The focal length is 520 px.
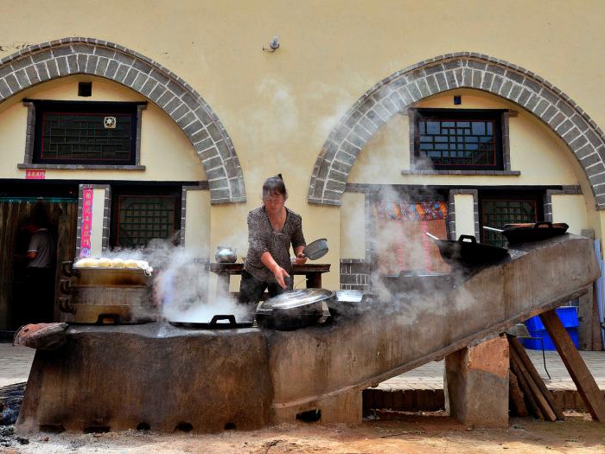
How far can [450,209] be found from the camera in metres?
8.41

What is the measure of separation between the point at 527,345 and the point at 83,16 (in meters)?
8.67

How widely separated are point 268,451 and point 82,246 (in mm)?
6129

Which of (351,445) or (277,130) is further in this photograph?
(277,130)

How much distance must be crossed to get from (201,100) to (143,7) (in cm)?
179

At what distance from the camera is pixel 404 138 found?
8.48m

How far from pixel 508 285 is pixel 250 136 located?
5.21 metres

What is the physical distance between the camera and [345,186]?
7996 millimetres

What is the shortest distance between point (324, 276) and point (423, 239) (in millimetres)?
1841

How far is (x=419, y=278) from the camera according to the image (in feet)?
12.3

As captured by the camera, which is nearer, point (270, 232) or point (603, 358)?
point (270, 232)

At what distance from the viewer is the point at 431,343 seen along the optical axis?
142 inches

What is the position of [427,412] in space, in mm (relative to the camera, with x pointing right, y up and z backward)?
(1026, -1520, -4262)

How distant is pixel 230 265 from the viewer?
5.79 meters

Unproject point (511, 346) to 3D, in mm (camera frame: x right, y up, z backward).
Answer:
(1644, -940, -4086)

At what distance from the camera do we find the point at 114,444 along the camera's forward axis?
3068 millimetres

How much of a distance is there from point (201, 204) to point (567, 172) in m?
6.03

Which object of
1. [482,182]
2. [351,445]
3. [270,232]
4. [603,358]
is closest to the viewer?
[351,445]

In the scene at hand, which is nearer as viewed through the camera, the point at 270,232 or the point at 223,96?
the point at 270,232

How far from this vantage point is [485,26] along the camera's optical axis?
331 inches

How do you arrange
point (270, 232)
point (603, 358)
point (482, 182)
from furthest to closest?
point (482, 182) > point (603, 358) > point (270, 232)

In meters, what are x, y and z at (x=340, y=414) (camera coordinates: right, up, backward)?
(0.26, -1.29, -3.57)

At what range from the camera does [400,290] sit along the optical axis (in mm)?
3721
